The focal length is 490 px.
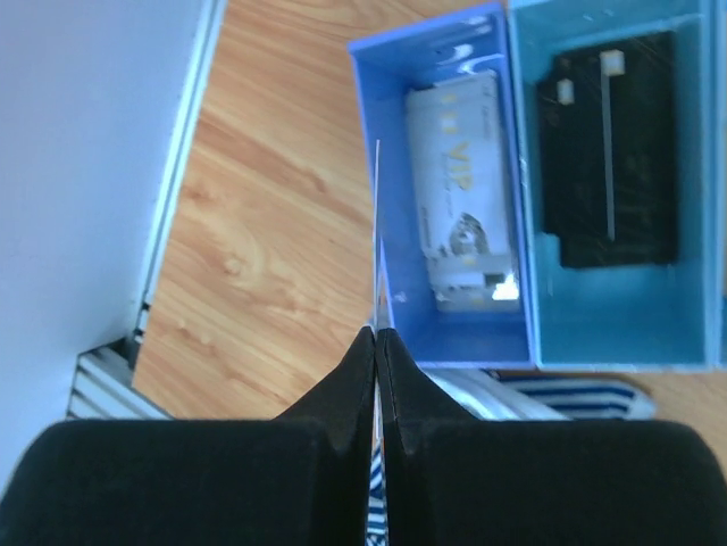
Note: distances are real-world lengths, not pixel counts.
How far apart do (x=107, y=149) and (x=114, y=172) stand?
0.072 feet

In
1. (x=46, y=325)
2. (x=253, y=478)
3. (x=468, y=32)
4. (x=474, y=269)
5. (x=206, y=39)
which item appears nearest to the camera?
(x=253, y=478)

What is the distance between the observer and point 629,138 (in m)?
0.246

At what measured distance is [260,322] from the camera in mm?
392

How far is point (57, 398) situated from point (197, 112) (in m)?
0.319

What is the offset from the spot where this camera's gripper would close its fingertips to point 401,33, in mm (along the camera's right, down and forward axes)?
(12, -130, 76)

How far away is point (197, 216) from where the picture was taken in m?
0.395

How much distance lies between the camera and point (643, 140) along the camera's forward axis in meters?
0.244

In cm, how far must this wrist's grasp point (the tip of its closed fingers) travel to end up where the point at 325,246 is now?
21.2

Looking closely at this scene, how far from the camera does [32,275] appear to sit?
1.275ft

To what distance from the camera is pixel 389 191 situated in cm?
27.0

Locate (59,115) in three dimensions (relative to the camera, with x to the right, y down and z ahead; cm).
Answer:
(-20.8, -10.8, 34.3)

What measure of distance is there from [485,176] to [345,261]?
0.118 meters

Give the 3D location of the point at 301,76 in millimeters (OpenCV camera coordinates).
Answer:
(-42, -133, 334)

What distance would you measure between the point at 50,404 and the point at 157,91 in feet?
1.038

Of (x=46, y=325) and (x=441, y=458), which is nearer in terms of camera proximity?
(x=441, y=458)

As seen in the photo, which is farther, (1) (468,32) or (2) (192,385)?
(2) (192,385)

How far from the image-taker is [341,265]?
0.353m

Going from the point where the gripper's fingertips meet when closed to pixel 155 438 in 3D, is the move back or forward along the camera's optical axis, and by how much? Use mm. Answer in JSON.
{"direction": "back", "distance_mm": 115}

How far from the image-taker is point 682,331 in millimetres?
241

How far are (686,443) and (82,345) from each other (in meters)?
0.537

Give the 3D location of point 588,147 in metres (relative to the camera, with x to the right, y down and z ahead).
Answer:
(0.113, -0.063, 0.241)

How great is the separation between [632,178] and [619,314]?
0.078 metres

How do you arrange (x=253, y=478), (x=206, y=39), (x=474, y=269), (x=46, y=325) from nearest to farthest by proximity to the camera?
(x=253, y=478) < (x=474, y=269) < (x=206, y=39) < (x=46, y=325)

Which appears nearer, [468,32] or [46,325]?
[468,32]

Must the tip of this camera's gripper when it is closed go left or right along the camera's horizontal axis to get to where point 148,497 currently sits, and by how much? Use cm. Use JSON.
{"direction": "left", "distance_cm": 1.9}

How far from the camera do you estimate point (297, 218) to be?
359 millimetres
